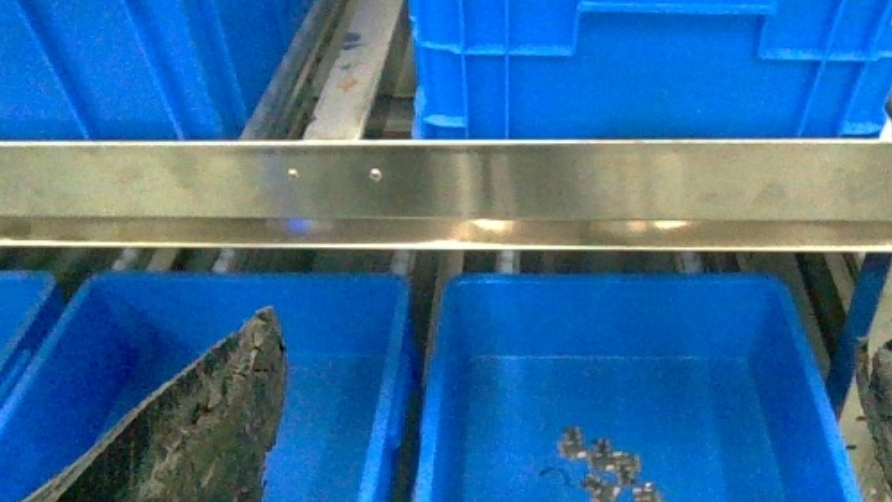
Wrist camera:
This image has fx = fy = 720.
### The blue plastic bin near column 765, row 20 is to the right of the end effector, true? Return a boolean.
True

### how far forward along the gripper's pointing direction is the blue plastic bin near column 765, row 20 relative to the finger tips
0.339 meters.

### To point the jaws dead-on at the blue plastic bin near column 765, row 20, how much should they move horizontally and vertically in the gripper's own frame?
Right by 0.139 meters, down by 0.050 meters.

